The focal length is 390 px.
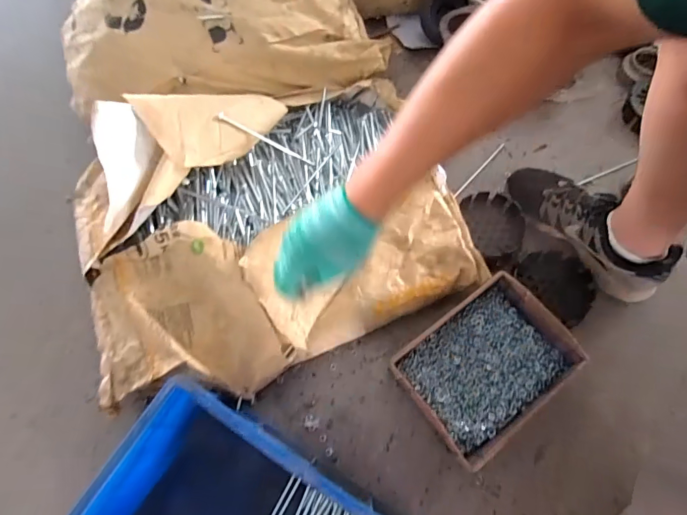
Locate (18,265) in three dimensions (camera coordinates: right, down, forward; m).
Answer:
(-0.593, 0.014, 0.718)

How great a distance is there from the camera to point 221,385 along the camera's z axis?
0.575 metres

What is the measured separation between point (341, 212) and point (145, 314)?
373 millimetres

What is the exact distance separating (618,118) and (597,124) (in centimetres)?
3.7

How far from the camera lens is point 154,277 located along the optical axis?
2.032ft

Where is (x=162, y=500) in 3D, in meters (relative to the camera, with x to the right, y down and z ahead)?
(-0.261, 0.349, 0.566)

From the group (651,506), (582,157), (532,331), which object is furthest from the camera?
(582,157)

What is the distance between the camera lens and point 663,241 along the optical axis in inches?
21.52

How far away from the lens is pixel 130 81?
0.696 metres

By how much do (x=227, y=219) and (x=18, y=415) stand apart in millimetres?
458

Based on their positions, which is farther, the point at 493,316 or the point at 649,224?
the point at 493,316

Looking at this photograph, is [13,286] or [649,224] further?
[13,286]

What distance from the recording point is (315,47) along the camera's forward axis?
2.313ft

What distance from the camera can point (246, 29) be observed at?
0.667 metres

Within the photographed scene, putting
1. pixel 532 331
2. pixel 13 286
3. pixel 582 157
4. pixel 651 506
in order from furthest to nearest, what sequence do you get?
pixel 582 157 > pixel 13 286 > pixel 532 331 > pixel 651 506

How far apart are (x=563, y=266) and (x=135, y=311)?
69.0cm

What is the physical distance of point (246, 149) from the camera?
26.47 inches

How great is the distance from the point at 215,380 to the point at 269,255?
0.199m

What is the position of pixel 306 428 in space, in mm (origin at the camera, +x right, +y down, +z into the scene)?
(-56, 261, 600)

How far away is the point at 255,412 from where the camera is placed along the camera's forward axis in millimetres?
596

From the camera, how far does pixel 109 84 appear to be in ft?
2.305

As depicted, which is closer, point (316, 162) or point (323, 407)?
point (323, 407)
